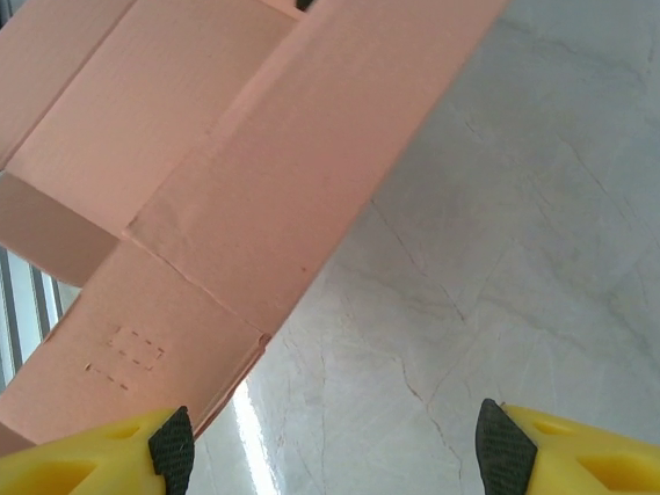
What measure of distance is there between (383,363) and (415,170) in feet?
0.42

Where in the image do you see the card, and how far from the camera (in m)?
[229,177], 0.102 m

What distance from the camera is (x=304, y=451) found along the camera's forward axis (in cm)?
28.2

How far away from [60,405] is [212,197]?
63 mm

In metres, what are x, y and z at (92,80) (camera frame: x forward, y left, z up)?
(0.212, 0.110, 0.078)

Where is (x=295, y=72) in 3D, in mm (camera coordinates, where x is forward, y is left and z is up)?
(103, 8, 39)

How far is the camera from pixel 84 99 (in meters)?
0.21

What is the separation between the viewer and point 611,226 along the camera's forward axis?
10.55 inches

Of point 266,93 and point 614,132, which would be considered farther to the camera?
point 614,132

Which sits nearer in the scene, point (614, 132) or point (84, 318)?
point (84, 318)

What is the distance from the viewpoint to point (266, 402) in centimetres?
29.5

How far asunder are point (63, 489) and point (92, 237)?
14.0cm

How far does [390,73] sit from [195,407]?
92mm

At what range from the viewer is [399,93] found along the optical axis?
109 mm

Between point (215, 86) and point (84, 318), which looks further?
point (215, 86)

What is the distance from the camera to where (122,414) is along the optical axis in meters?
0.11

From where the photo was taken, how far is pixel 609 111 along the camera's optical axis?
0.28m

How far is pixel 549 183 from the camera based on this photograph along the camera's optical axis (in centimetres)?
28.2
